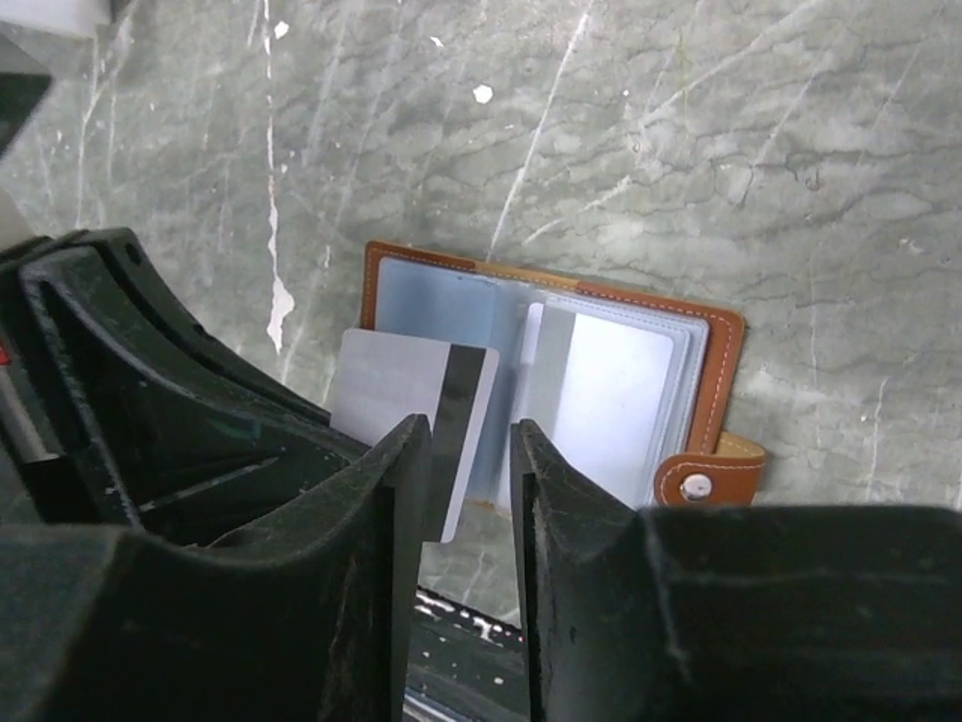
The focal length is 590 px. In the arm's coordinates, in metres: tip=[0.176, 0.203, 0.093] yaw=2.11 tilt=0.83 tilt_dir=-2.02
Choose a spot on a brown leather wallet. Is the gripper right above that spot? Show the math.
Brown leather wallet: at (737, 477)
Spot straight below the gripper: (589, 366)
Offset right in the image ≈ 0.053 m
Offset up in the image ≈ -0.026 m
Image right, in the arm's axes = (cos(yaw), sin(yaw)) = (cos(2.11), sin(2.11)) = (-0.513, 0.858)
Image up, in the arm's axes = (-sin(yaw), cos(yaw)) = (-0.858, -0.513)
Move = offset right × image right + offset up × image up = 0.053 × (-0.513, 0.858) + (-0.026) × (-0.858, -0.513) = (-0.005, 0.059) m
New position = tip + move = (0.176, 0.203) + (-0.005, 0.059) = (0.171, 0.262) m
Length of the move = √((-0.005)² + 0.059²) = 0.059 m
Lined up (within 0.02 m)? 0.059 ≥ 0.02, so no
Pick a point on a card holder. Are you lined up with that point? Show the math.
Card holder: at (426, 294)
Spot straight below the gripper: (589, 366)
Offset right in the image ≈ -0.070 m
Offset up in the image ≈ 0.021 m
Image right, in the arm's axes = (cos(yaw), sin(yaw)) = (cos(2.11), sin(2.11)) = (-0.513, 0.858)
Image up, in the arm's axes = (-sin(yaw), cos(yaw)) = (-0.858, -0.513)
Move = offset right × image right + offset up × image up = -0.070 × (-0.513, 0.858) + 0.021 × (-0.858, -0.513) = (0.018, -0.071) m
New position = tip + move = (0.176, 0.203) + (0.018, -0.071) = (0.194, 0.132) m
Length of the move = √(0.018² + (-0.071)²) = 0.073 m
Lined up (within 0.02 m)? 0.073 ≥ 0.02, so no
